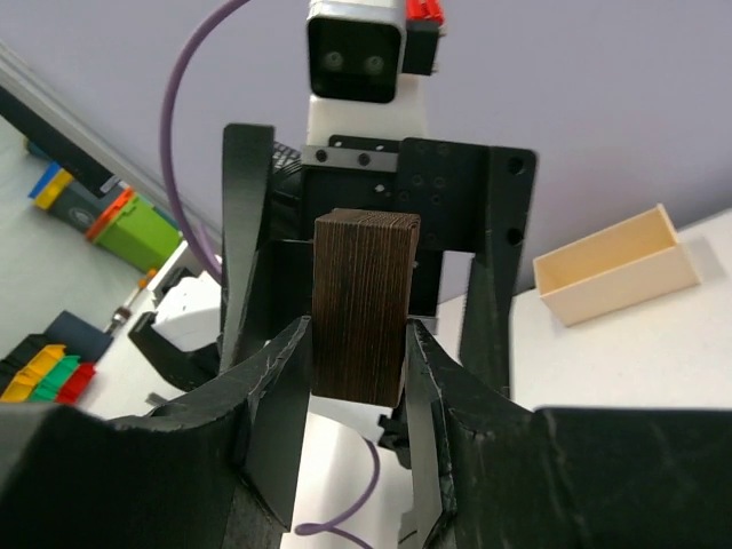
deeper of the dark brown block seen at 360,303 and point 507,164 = point 507,164
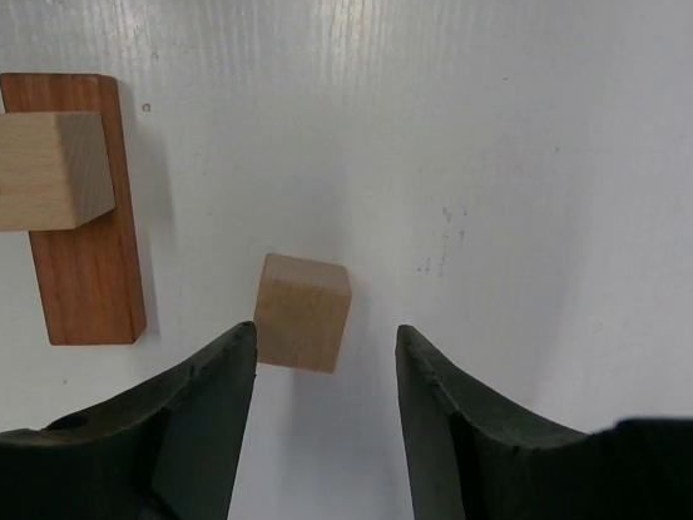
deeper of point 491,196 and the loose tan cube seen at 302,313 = point 491,196
